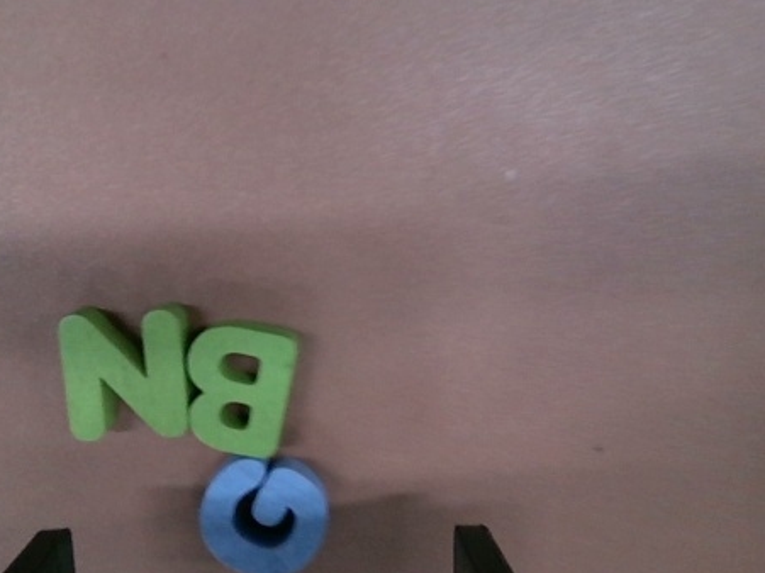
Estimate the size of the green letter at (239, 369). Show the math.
True span ≈ 3.2 cm
Endpoints: (226, 450), (248, 323)
Apparent span = √((248 - 226)² + (450 - 323)²) = 129 px
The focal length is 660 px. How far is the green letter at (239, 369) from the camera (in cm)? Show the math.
Depth = focal length · true span / apparent span = 660 · 3.2 / 129 = 16.4 cm
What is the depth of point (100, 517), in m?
0.171
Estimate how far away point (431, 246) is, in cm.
15.6
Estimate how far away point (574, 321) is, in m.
0.158
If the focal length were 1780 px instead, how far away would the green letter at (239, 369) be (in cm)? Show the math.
Depth = focal length · true span / apparent span = 1780 · 3.2 / 129 = 44.2 cm
